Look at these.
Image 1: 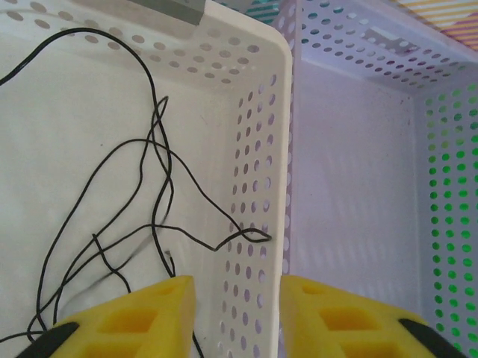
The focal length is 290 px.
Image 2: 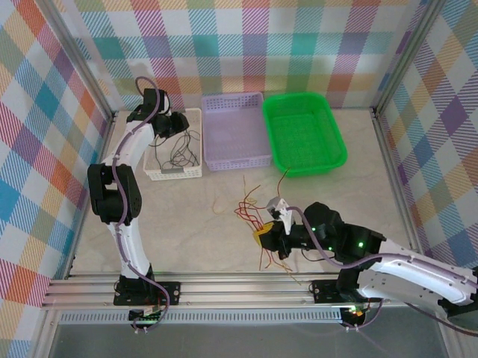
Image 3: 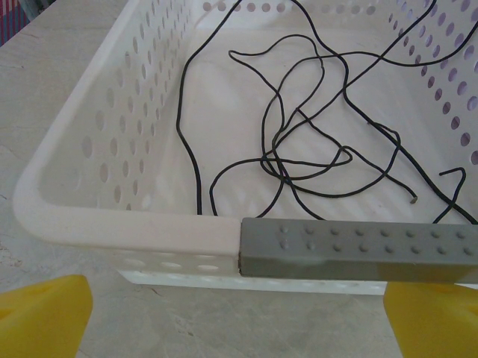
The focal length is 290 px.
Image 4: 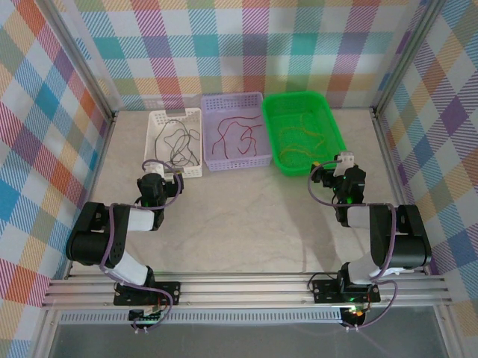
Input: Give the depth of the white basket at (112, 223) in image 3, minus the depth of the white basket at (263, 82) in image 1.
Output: -14.2 cm
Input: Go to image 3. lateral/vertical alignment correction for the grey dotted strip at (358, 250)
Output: Right 2.9 cm, up 2.6 cm
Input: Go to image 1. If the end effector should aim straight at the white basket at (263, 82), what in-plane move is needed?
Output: Right 2.1 cm, up 4.2 cm
